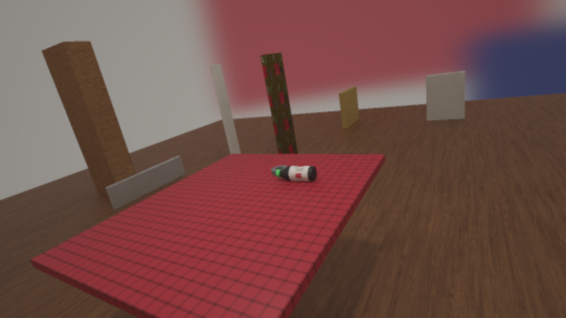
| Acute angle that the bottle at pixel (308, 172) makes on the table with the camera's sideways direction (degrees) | 26 degrees |
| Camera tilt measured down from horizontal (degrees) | 17 degrees |
